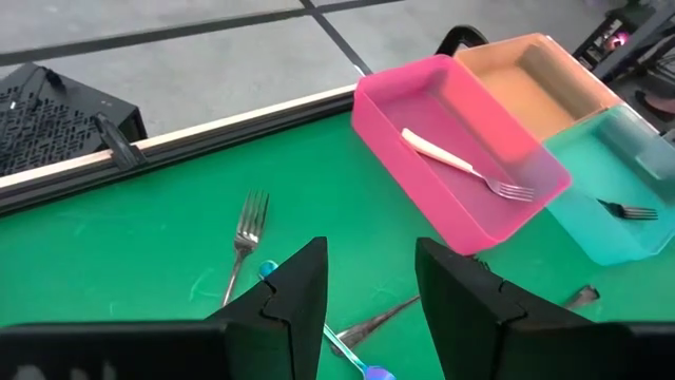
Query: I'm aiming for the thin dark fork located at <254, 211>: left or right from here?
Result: left
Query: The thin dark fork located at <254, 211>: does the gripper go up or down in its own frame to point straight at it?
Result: down
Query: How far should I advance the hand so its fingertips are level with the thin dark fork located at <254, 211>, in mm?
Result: 238
